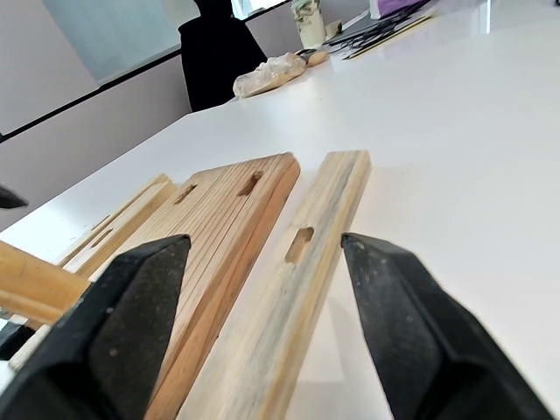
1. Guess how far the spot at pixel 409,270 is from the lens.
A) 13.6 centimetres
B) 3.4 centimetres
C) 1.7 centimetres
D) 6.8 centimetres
D
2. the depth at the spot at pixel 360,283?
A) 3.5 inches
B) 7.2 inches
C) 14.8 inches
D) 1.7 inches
A
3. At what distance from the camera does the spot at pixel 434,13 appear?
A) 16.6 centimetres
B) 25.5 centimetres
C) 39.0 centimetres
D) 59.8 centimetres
D
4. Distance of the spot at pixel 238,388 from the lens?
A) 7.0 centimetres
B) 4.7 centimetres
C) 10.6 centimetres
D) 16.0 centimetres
C
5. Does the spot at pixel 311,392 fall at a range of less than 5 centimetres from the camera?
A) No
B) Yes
A
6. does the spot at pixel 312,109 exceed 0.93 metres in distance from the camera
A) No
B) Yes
A
